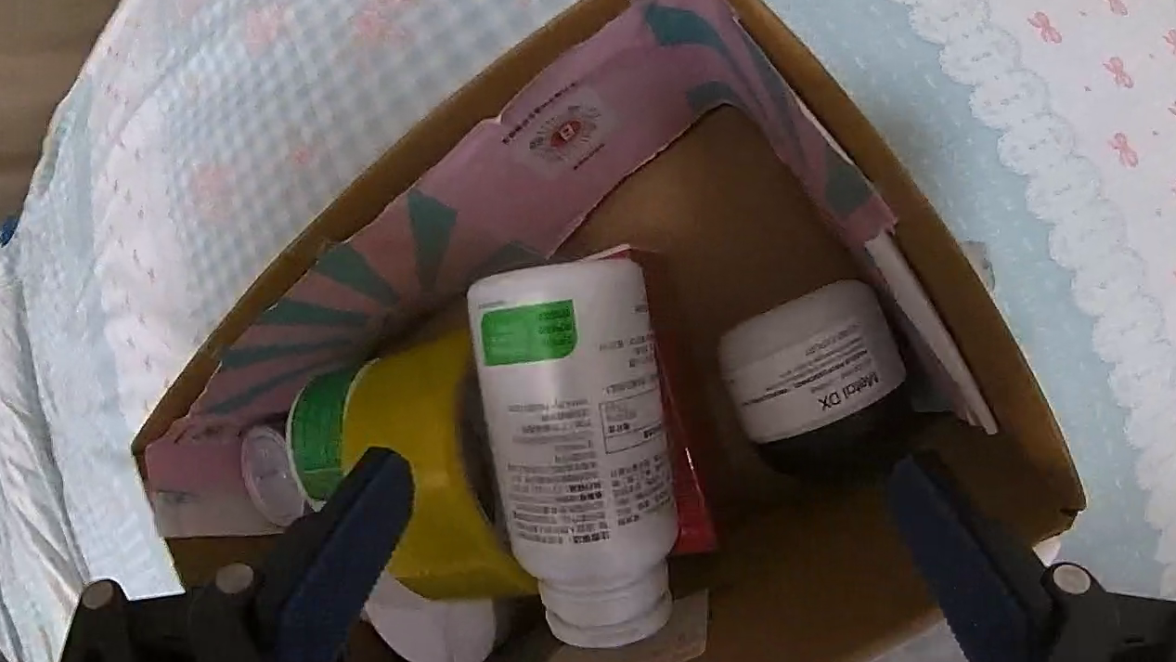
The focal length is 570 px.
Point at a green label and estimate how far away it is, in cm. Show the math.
Location: (529, 332)
Edge pixels: (525, 306), (532, 361)
Apparent span = sqrt((532 - 525)^2 + (361 - 306)^2) = 55 px
Physical span: about 1.3 cm
Depth = focal length * physical span / apparent span = 570 * 1.3 / 55 = 13.5 cm
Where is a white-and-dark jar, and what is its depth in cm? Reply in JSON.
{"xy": [819, 376], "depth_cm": 15.2}
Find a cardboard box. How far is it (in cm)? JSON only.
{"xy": [937, 256], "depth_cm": 10.6}
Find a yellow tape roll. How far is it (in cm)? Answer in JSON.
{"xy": [433, 460], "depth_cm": 14.3}
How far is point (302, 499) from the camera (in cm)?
21.7
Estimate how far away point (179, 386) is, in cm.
16.4
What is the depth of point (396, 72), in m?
0.248
